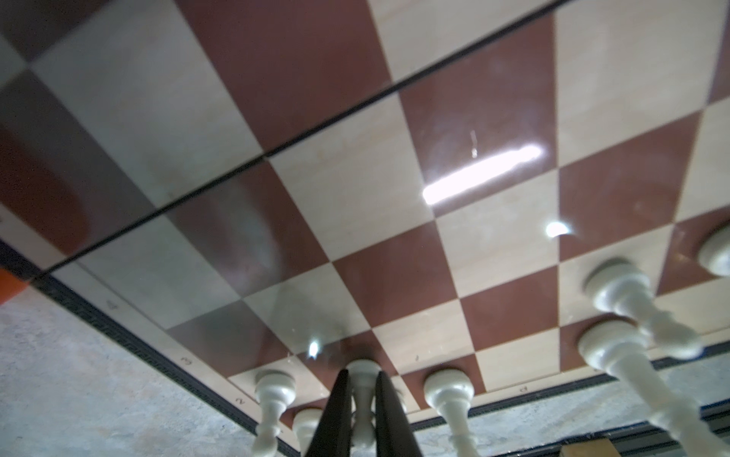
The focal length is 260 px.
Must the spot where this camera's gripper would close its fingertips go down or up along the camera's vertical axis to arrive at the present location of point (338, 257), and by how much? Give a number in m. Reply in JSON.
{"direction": "up", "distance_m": 0.045}

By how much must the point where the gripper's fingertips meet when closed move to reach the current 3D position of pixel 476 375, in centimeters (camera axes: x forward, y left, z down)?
(1.3, -5.0, 0.4)

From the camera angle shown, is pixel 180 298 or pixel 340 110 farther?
pixel 180 298

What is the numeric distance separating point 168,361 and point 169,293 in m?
0.034

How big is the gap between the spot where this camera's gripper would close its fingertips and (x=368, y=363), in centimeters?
0.7

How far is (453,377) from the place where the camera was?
0.330 ft

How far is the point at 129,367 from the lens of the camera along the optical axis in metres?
0.119

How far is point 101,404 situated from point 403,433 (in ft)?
0.540

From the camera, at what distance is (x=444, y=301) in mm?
84

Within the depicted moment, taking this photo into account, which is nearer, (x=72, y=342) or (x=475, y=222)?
(x=475, y=222)

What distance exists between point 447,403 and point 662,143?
0.097 m

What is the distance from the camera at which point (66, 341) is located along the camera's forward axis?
0.108 meters

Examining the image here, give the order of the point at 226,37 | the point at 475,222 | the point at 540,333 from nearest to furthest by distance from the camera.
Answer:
the point at 226,37, the point at 475,222, the point at 540,333

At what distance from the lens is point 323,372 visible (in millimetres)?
101

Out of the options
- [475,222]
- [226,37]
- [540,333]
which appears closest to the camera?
[226,37]

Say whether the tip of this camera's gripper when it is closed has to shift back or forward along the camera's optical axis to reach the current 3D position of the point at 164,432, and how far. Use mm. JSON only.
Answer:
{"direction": "forward", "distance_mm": 56}

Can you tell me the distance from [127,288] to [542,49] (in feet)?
0.387

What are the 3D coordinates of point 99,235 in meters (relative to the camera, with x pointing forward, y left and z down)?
(0.067, 0.068, 0.000)

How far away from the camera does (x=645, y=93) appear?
0.055 metres

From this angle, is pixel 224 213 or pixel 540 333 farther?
pixel 540 333

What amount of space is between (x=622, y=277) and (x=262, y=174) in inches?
4.11

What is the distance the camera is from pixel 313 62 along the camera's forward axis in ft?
0.162

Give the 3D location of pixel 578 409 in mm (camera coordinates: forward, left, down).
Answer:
(159, -136, 101)

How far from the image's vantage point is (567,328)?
9.4cm

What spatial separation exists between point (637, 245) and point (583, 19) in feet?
0.208

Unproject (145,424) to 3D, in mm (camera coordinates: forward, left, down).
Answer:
(145, 122, 101)

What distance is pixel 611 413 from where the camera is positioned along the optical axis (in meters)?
0.163
